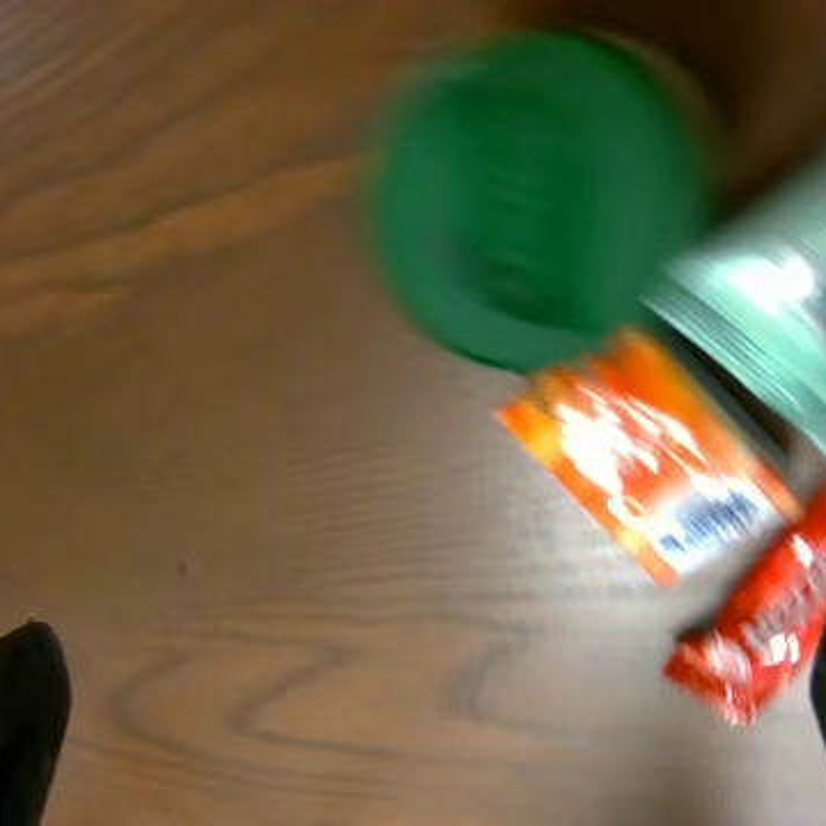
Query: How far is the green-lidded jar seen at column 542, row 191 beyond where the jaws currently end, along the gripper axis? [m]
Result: 0.073 m.
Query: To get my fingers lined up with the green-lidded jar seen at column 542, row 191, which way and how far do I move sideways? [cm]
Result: Right by 2.1 cm.
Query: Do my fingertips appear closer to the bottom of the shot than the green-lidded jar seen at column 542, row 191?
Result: Yes.
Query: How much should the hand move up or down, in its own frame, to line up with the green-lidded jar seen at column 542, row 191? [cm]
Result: Up by 5.0 cm.
